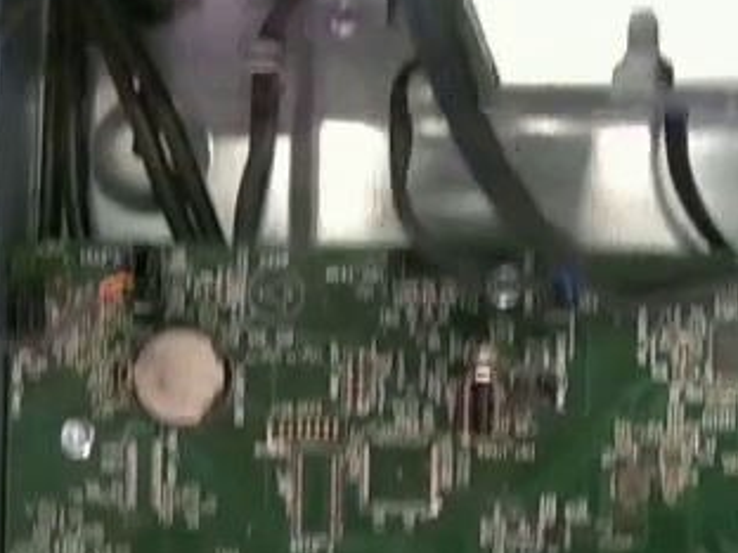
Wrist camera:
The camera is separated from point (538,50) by 13.1 centimetres.
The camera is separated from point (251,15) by 23.5 centimetres.
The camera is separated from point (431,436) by 20.7 centimetres.
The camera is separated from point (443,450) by 20.6 centimetres.
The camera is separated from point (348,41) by 23.1 centimetres.
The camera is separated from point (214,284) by 21.2 centimetres.
